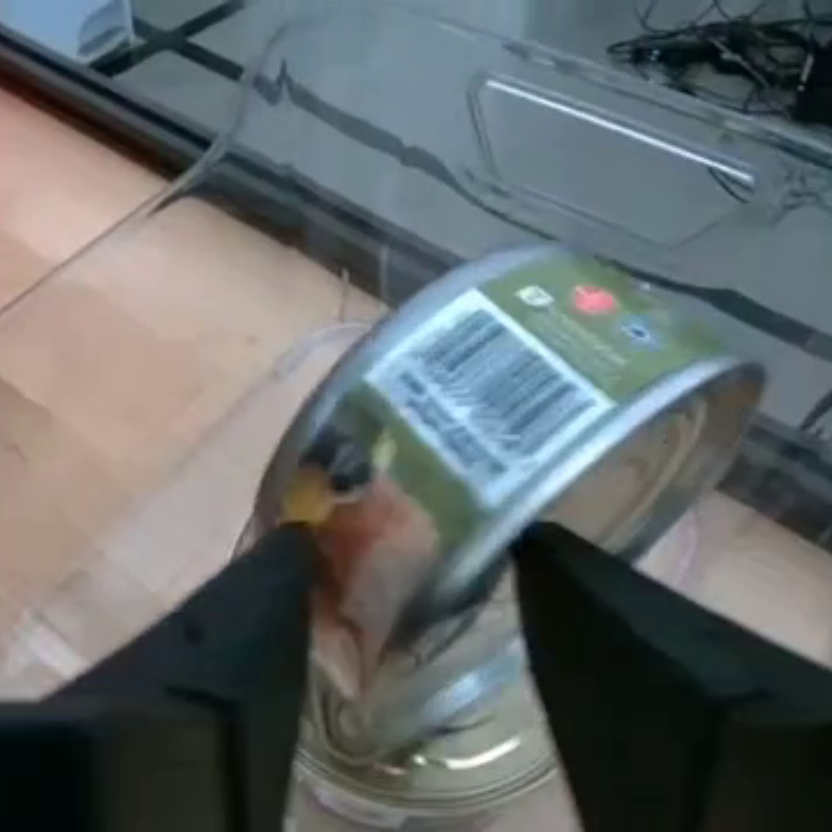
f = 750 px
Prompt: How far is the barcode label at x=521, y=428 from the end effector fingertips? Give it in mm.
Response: 27 mm

